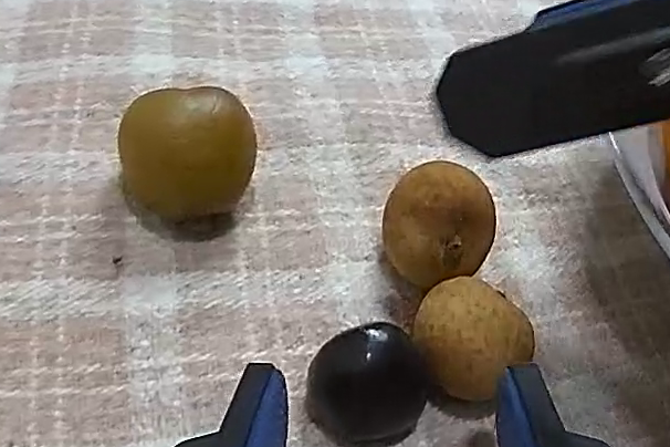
- vertically in the picture, does the tan fruit at <469, 322> go down or up to reach the yellow-green fruit at <188, 152>?
- Up.
- So if the yellow-green fruit at <188, 152> were to go to where the small dark fruit at <366, 381> is, what's that move in the camera's left/right, up/down and forward/back? [inches]
- Right: 1.6 inches, then down: 1.8 inches, then back: 0.7 inches.
- Where is the tan fruit at <469, 322> relative to the small dark fruit at <366, 381> in the image, left or right?
- Right.
- Do you think the yellow-green fruit at <188, 152> is narrow enough for the gripper fingers if they open to 2 inches?
- Yes.
